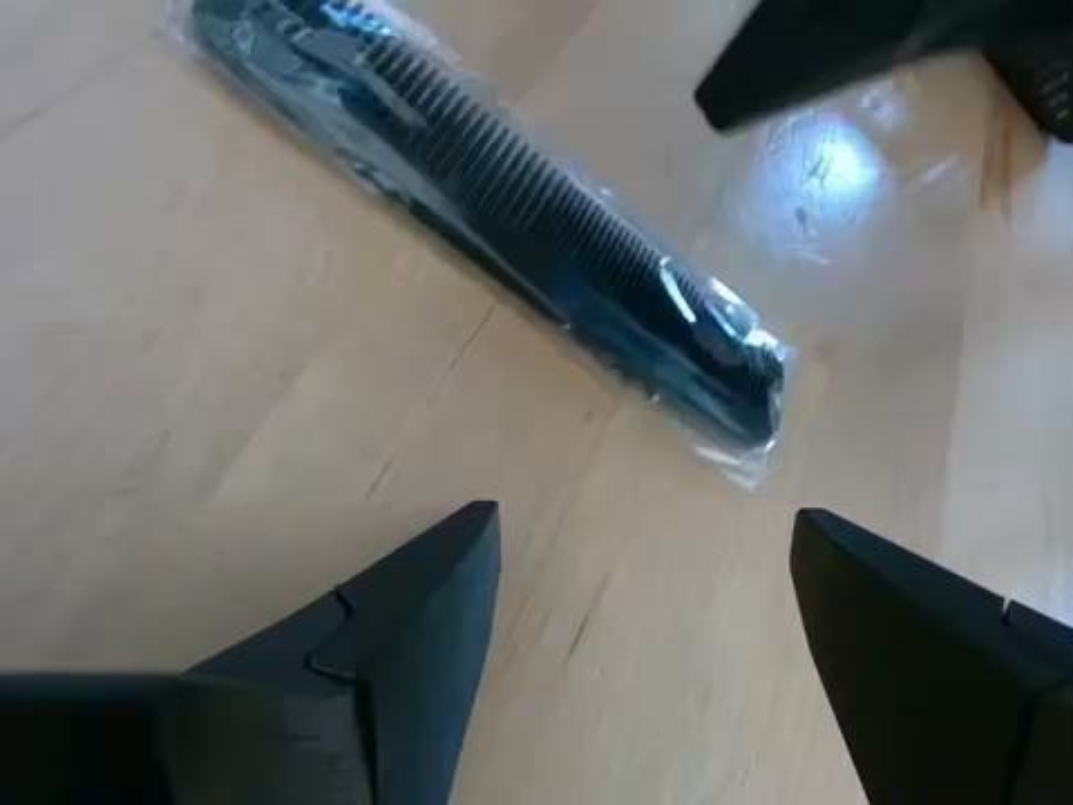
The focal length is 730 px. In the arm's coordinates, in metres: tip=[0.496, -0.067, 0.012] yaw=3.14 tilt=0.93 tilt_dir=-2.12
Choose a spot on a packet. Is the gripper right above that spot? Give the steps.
Packet: at (504, 213)
Going straight down, the gripper lands at: (589, 552)
Offset right in the image: about -0.020 m
Offset up in the image: about 0.059 m
Image right, in the arm's axes = (cos(yaw), sin(yaw)) = (cos(3.14), sin(3.14)) = (-1.000, 0.002)
Image up, in the arm's axes = (-sin(yaw), cos(yaw)) = (-0.002, -1.000)
Move = offset right * image right + offset up * image up = -0.020 * (-1.000, 0.002) + 0.059 * (-0.002, -1.000) = (0.020, -0.059) m
Goal = tip + move = (0.496, -0.067) + (0.020, -0.059) = (0.516, -0.126) m
Distance to move = sqrt(0.020^2 + (-0.059)^2) = 0.062 m
Lined up (within 0.02 m)? 0.062 >= 0.02, so no
